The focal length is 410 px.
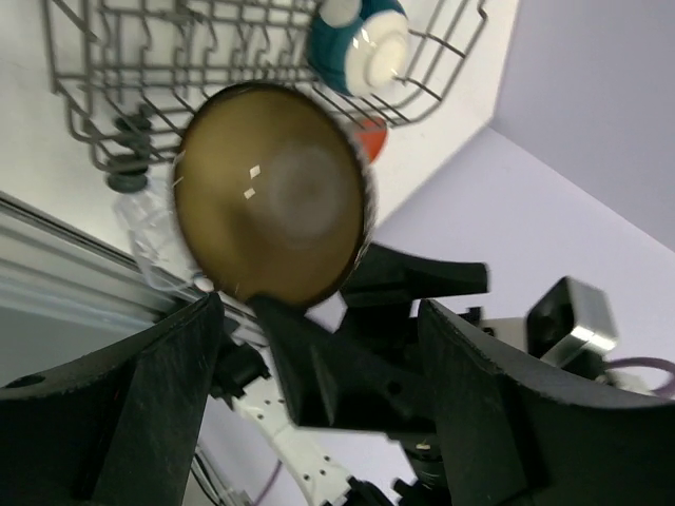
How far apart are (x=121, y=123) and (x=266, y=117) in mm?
190

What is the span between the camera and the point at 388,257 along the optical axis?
0.26 m

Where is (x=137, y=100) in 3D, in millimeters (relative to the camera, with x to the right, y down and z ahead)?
(-169, -132, 349)

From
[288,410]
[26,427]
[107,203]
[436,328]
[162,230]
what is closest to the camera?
[26,427]

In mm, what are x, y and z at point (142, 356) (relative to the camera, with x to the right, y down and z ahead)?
(-42, 22, 90)

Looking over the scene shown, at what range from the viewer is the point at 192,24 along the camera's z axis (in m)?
0.34

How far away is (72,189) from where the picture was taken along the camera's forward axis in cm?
36.9

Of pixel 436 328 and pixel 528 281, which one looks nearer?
pixel 436 328

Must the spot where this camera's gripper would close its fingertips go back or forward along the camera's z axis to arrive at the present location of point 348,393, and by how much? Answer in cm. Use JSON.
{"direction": "forward", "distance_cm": 6.0}

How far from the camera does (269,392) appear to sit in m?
0.59

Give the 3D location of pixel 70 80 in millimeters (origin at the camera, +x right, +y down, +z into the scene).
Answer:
(-199, -131, 306)

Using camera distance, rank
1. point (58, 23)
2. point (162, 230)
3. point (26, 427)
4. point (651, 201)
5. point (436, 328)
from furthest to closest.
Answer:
point (651, 201), point (162, 230), point (58, 23), point (436, 328), point (26, 427)

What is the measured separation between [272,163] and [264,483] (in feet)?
2.77

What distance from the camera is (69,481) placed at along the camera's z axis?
0.07 metres

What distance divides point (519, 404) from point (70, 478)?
7.5 cm

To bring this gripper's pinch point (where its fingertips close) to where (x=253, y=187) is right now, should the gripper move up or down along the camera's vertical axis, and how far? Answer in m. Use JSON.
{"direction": "up", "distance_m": 0.055}

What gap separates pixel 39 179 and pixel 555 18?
742mm

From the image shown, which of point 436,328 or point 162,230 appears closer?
point 436,328

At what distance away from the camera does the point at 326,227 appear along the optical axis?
21.2 cm

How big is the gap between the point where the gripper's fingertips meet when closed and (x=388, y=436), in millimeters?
98

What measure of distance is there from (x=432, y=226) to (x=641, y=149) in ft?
1.35

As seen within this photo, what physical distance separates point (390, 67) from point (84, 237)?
362 mm

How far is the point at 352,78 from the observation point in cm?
42.2

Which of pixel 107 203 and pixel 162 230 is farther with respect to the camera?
pixel 162 230

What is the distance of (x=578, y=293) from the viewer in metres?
0.21

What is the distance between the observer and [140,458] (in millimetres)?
88

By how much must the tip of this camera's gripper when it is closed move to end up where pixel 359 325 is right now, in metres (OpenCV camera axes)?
(0.021, 0.029, 0.128)
